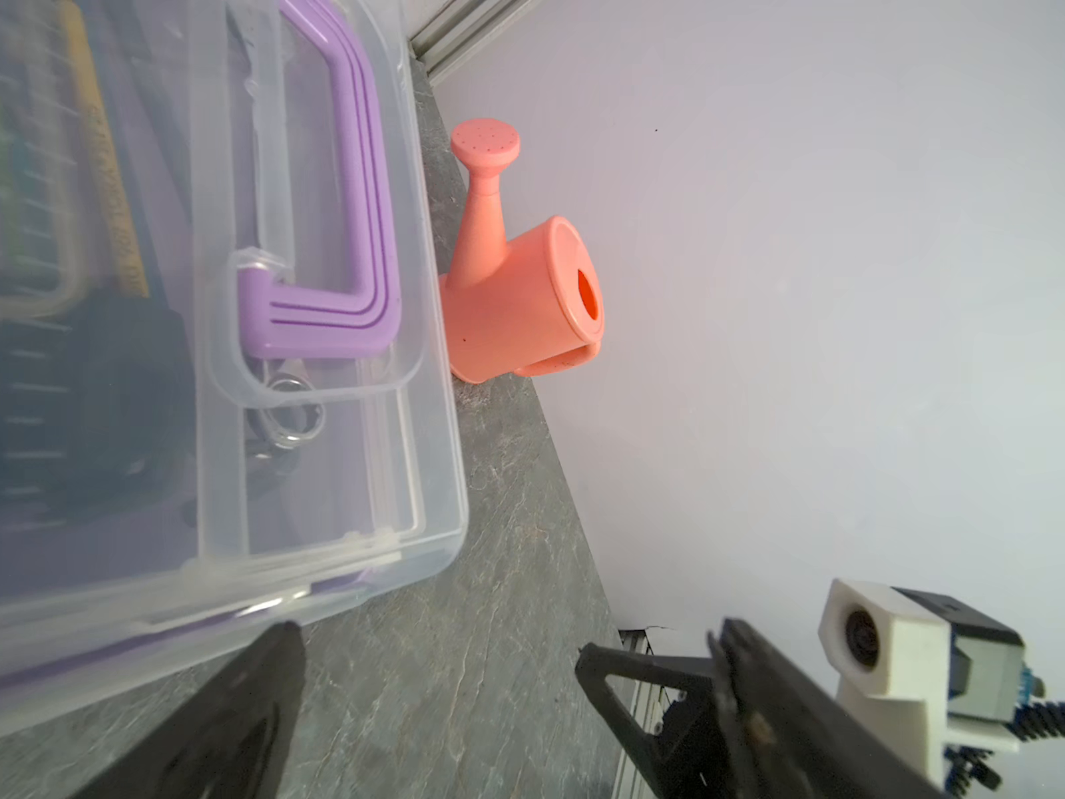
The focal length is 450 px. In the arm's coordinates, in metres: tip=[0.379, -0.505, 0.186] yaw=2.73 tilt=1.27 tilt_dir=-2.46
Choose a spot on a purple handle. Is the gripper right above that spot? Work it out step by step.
Purple handle: at (295, 323)
Spot straight below the gripper: (154, 664)
Error right in the image ≈ -0.039 m (measured parallel to the ground, though from here the point appears right of the landing spot)
Error up in the image ≈ 0.076 m
Image right, in the arm's axes = (cos(yaw), sin(yaw)) = (cos(2.73), sin(2.73)) = (-0.916, 0.400)
Image up, in the arm's axes = (-sin(yaw), cos(yaw)) = (-0.400, -0.916)
Move = error right * image right + error up * image up = -0.039 * (-0.916, 0.400) + 0.076 * (-0.400, -0.916) = (0.005, -0.085) m
Target = tip + move = (0.379, -0.505) + (0.005, -0.085) = (0.384, -0.590) m
Length of the move = sqrt(0.005^2 + (-0.085)^2) = 0.085 m
Lined up (within 0.02 m)? 0.085 >= 0.02, so no
